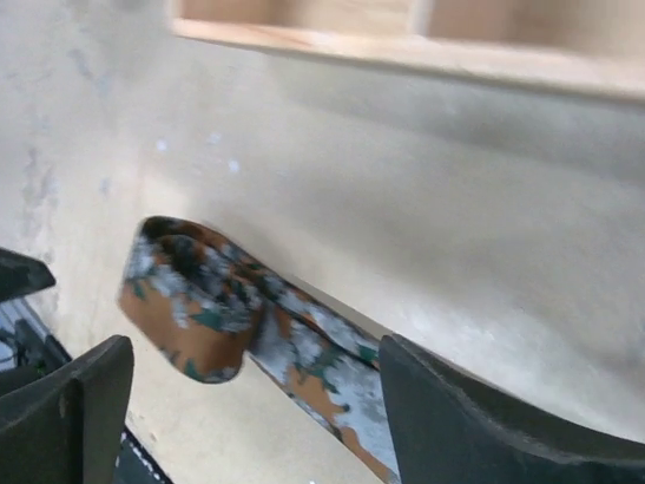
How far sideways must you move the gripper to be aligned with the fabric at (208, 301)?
2.1cm left.
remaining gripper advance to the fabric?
Roughly 5.1cm.
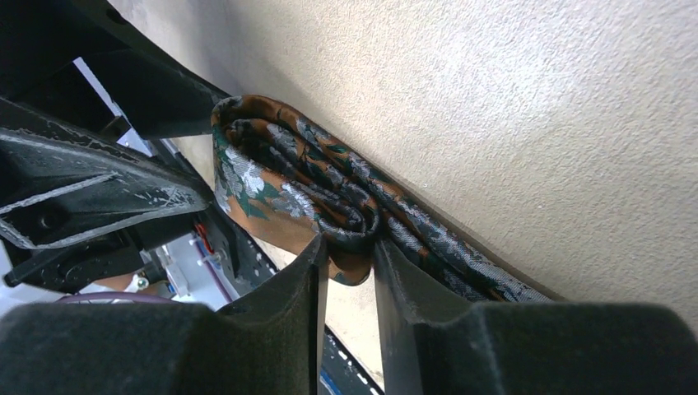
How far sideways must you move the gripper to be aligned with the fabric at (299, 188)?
2.1cm left.
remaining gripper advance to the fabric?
Roughly 1.2cm.
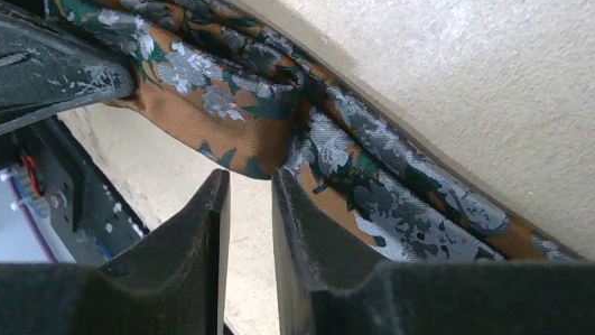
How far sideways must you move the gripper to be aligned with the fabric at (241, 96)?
0.3cm left.
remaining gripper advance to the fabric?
Roughly 1.7cm.
